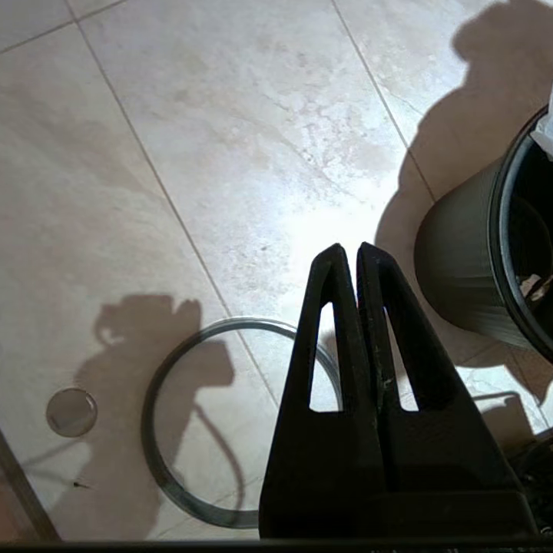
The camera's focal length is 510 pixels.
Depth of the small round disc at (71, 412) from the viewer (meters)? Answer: 0.611
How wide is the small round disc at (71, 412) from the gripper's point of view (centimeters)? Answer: 6.1
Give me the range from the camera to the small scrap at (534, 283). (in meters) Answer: 0.648
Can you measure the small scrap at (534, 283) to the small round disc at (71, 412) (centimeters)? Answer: 60.1
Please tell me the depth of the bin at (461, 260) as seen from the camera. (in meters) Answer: 0.490
